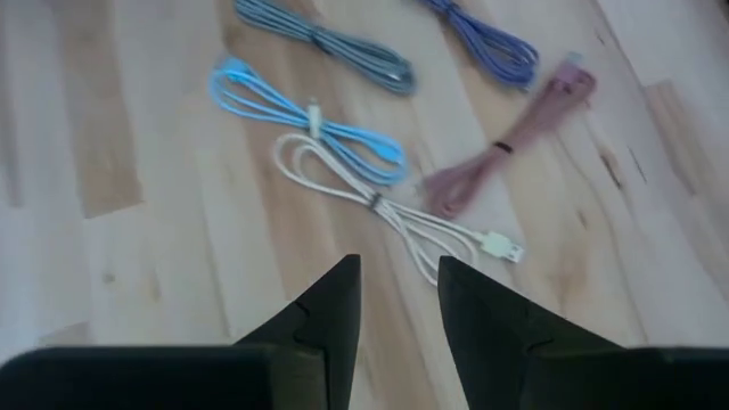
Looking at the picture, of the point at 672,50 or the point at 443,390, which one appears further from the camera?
the point at 672,50

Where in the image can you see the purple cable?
(484, 41)

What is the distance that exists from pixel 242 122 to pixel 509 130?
0.676 ft

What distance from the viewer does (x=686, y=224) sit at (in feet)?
0.878

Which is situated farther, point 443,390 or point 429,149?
point 429,149

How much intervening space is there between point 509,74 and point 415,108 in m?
0.075

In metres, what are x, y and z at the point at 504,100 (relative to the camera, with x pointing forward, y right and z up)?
(0.292, 0.107, 0.083)

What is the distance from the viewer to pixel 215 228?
0.277m

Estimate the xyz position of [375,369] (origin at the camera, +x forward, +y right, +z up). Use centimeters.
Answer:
(25.3, 0.6, -11.0)

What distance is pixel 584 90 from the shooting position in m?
0.278

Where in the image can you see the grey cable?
[325, 42]

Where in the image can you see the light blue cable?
[308, 114]

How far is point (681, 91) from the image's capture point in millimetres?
289

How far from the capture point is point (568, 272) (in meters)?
0.263

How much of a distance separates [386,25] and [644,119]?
0.701 ft

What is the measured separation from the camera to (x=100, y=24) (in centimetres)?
31.6

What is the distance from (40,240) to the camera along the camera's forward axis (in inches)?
10.94

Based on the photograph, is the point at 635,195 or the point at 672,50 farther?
the point at 672,50

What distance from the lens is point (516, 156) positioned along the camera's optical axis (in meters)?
0.282

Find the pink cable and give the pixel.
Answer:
[500,160]

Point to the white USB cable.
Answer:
[392,216]

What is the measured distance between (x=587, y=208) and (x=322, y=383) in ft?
0.898
